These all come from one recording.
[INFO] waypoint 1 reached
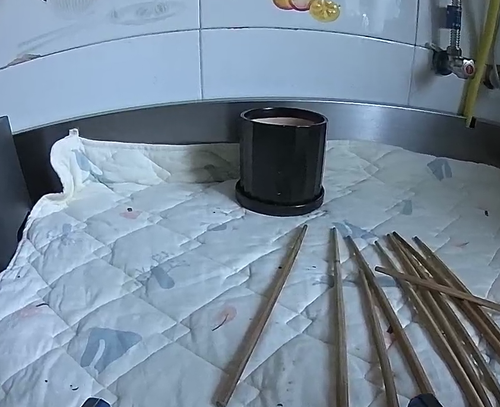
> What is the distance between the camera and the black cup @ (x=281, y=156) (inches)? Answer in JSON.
{"answer_in": 16}
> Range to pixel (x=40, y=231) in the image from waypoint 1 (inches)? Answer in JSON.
{"answer_in": 16}
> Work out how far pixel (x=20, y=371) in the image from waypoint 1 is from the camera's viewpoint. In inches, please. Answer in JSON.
{"answer_in": 9}
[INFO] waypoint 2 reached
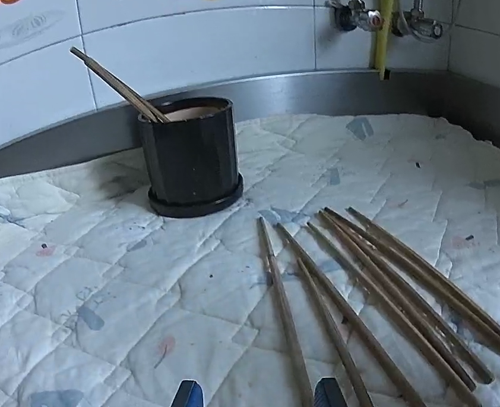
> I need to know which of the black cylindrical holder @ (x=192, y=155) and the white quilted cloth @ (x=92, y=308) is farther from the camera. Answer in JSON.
{"answer": "black cylindrical holder"}
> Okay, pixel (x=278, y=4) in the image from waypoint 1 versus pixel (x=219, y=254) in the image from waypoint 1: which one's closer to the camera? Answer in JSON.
{"answer": "pixel (x=219, y=254) in the image from waypoint 1"}
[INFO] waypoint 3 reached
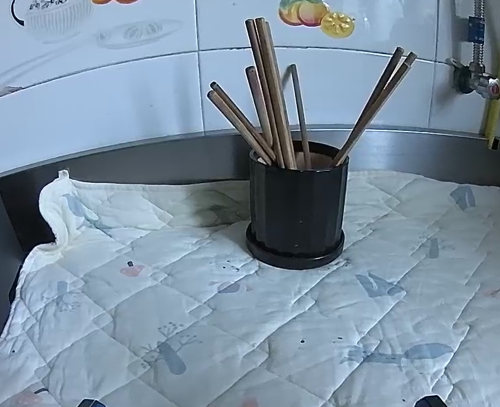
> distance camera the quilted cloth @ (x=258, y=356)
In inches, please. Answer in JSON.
{"answer_in": 11}
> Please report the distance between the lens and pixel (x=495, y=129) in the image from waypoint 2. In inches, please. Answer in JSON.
{"answer_in": 22}
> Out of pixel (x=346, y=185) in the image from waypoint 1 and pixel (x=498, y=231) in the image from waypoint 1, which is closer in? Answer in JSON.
{"answer": "pixel (x=498, y=231) in the image from waypoint 1"}
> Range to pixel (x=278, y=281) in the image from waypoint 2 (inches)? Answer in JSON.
{"answer_in": 11}
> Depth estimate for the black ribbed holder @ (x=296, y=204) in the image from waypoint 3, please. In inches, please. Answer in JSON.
{"answer_in": 14}
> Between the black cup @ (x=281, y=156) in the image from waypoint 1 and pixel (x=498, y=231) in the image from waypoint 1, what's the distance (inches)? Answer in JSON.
{"answer_in": 12}
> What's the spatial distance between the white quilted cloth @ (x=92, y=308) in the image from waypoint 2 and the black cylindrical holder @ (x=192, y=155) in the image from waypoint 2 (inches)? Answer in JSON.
{"answer_in": 7}
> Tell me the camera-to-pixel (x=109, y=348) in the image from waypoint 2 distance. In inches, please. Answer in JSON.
{"answer_in": 9}
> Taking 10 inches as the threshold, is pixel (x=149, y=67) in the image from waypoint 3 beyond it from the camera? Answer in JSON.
{"answer": true}
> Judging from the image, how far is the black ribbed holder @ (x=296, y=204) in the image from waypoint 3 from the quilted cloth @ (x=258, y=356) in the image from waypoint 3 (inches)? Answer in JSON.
{"answer_in": 6}
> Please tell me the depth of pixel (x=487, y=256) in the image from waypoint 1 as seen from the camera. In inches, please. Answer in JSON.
{"answer_in": 14}
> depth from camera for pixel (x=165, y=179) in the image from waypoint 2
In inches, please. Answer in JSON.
{"answer_in": 15}
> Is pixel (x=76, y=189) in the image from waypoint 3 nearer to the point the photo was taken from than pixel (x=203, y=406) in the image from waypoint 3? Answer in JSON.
{"answer": false}
